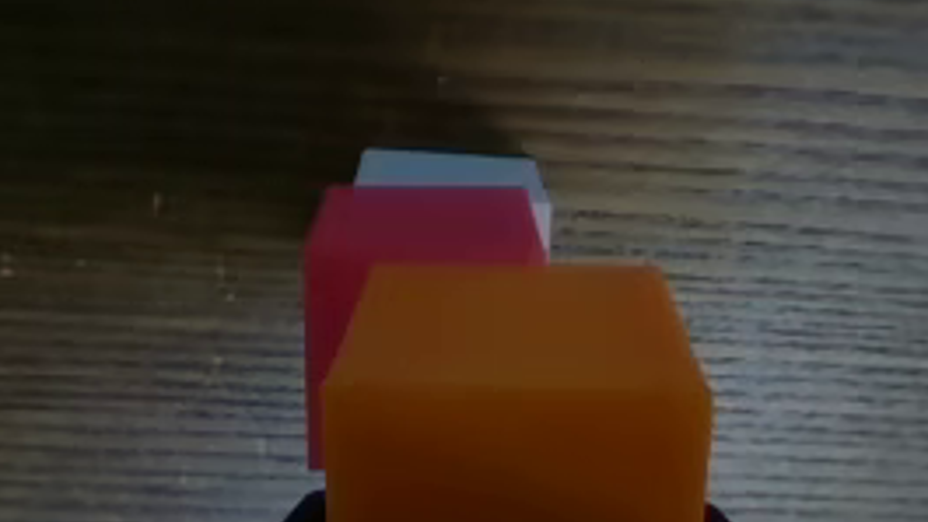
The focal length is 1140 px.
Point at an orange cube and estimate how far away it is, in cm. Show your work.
Location: (516, 390)
Edge pixels: (327, 493), (705, 493)
Apparent span = 705 − 327 = 378 px
True span ≈ 2.7 cm
Distance = focal length × true span ÷ apparent span = 1140 × 2.7 ÷ 378 = 8.1 cm
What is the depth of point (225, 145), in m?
0.168
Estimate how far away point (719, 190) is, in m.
0.173
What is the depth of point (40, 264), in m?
0.170
